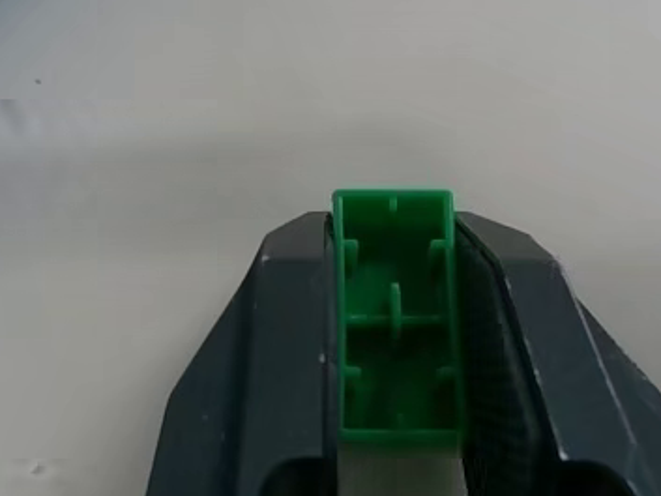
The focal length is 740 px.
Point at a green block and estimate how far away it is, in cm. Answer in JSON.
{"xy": [394, 234], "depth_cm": 9.8}
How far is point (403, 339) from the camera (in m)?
0.089
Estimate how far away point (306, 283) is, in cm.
7.2
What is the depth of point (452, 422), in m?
0.082
